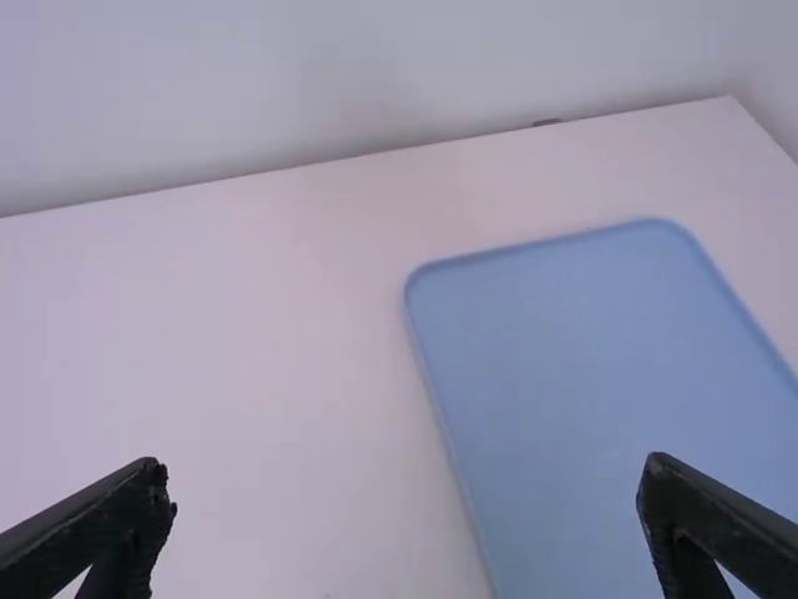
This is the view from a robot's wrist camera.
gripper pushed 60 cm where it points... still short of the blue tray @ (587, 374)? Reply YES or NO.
NO.
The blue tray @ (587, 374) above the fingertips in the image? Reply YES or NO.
YES.
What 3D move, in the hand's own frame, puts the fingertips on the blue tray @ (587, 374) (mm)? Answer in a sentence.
The TCP reaches the blue tray @ (587, 374) after a tool-frame translation of 139 mm right, 134 mm down and 237 mm forward.
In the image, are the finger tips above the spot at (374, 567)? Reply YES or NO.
YES.
